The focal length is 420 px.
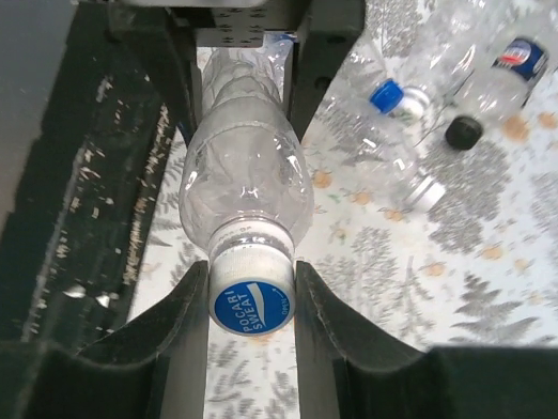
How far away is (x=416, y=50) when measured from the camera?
46.9cm

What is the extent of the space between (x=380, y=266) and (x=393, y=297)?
0.099 feet

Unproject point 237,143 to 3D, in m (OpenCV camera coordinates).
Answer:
(-0.016, -0.026, 0.167)

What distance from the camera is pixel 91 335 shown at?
1.187ft

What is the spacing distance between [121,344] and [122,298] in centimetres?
33.1

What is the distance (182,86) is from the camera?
19.6 cm

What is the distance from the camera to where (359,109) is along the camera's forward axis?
42.7 cm

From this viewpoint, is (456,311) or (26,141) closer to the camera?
(456,311)

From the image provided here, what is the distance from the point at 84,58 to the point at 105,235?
212 mm

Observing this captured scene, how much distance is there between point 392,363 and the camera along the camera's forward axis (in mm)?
33

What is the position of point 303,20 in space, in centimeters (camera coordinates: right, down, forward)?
(1.0, -8.0, 18.0)

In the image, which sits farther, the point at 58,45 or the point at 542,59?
the point at 58,45

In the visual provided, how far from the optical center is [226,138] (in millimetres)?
169

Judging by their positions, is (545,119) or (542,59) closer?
(542,59)

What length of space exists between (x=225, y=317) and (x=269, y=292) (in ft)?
0.125

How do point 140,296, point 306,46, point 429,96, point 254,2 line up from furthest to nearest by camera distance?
point 429,96
point 140,296
point 306,46
point 254,2

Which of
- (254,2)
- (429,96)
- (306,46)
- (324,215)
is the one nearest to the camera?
(254,2)

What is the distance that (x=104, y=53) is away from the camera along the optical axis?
0.463 metres

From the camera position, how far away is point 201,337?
8.1 centimetres

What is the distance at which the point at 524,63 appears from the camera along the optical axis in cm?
40.1

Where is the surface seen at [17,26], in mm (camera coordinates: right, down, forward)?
(-304, -213, 474)

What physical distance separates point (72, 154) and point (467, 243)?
39.8 cm

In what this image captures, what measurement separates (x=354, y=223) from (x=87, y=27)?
1.235 feet
